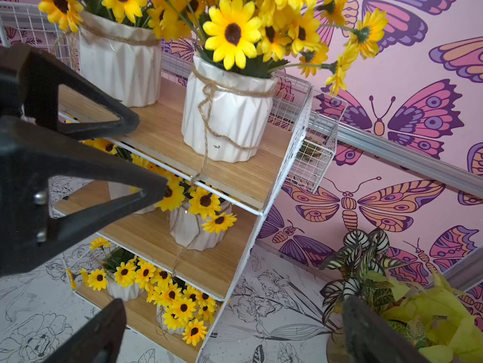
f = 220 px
1. Compute the lateral displacement of the sunflower pot at (120, 66) from the center of the fingertips. I need it in millimeters.
left 125 mm
2. Would the gripper have to move left or right to meet the shelved pot at (188, 233)?
left
